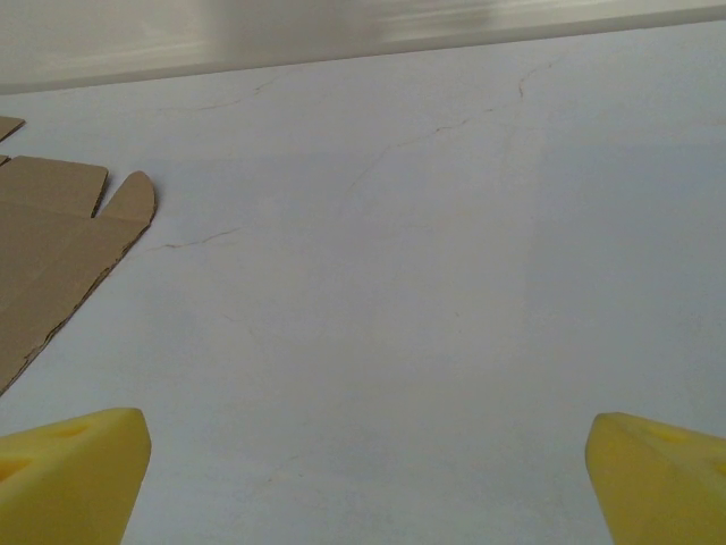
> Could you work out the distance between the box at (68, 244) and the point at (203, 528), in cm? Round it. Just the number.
22
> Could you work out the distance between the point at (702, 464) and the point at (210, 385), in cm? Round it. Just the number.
18
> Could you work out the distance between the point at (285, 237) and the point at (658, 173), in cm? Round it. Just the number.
21
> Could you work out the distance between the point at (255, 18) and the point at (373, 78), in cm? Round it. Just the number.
15
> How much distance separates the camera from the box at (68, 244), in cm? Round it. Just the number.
30
